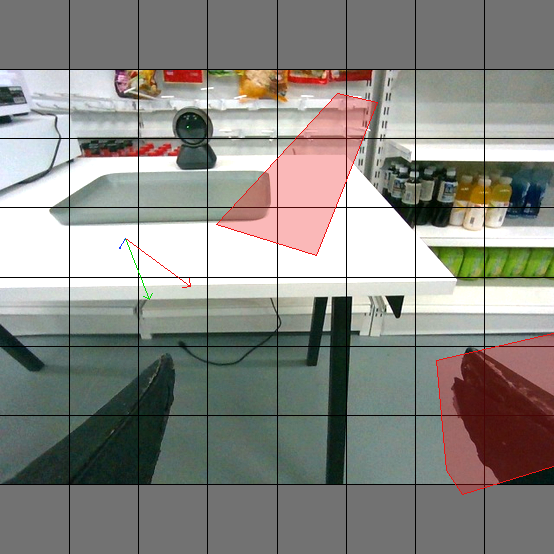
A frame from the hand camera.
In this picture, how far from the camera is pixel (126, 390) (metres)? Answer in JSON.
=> {"value_m": 0.082}
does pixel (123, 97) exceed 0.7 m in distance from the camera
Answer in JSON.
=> {"value": true}
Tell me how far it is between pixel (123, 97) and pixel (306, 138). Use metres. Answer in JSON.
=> {"value_m": 0.732}
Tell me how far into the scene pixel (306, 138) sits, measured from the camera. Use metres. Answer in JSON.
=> {"value_m": 1.435}
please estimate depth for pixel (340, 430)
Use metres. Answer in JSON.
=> {"value_m": 0.754}
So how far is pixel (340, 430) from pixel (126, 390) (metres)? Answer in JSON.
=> {"value_m": 0.754}
